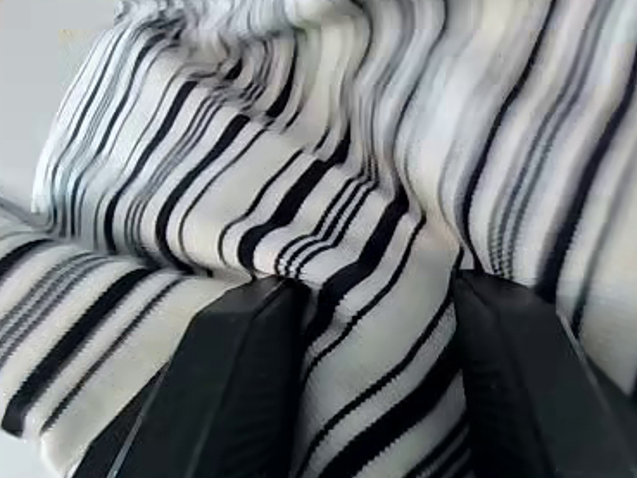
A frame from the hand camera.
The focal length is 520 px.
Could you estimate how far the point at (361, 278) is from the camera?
about 9 centimeters
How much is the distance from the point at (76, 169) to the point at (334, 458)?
about 10 centimeters
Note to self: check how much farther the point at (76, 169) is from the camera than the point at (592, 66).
about 6 centimeters
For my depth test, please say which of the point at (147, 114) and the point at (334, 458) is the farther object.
the point at (147, 114)
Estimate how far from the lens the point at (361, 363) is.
about 9 centimeters
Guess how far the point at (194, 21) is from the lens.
about 15 centimeters
